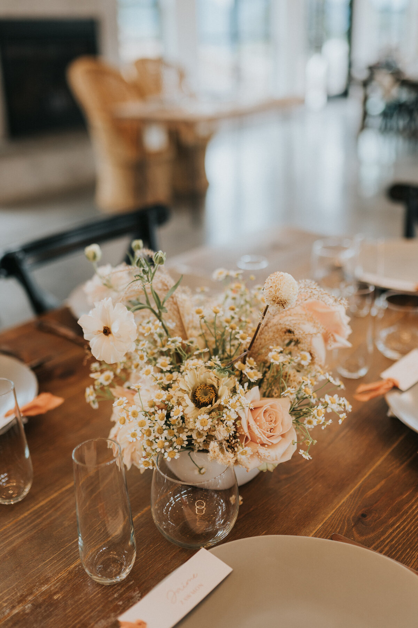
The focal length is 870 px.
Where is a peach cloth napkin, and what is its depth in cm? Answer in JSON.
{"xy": [39, 405], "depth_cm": 114.0}
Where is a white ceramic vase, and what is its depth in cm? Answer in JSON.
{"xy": [210, 468], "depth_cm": 95.0}
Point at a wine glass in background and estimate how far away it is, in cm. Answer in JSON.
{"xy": [360, 331], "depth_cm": 126.6}
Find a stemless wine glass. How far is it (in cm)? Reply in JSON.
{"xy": [102, 511], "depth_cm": 87.5}
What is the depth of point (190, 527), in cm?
94.0
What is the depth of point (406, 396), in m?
1.14
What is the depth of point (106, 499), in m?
0.87
